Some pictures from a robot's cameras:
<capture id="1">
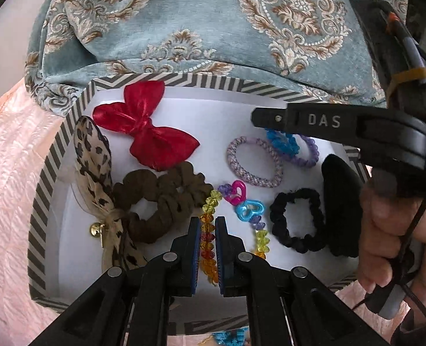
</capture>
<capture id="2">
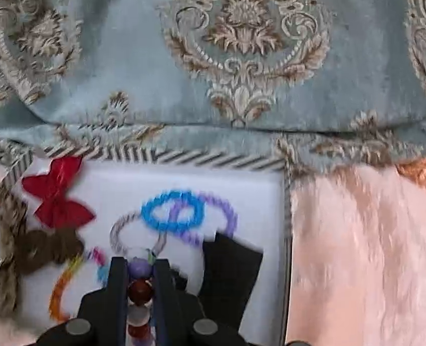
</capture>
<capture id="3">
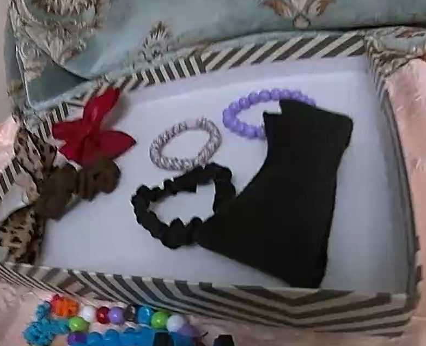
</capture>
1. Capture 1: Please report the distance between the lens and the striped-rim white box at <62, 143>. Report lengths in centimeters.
11.8 cm
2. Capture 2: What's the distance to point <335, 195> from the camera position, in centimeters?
31.6 cm
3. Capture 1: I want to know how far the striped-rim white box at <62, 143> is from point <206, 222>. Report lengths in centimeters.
14.6 cm
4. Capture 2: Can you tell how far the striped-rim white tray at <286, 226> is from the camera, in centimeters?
27.1 cm
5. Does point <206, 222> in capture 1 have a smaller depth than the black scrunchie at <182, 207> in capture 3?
yes
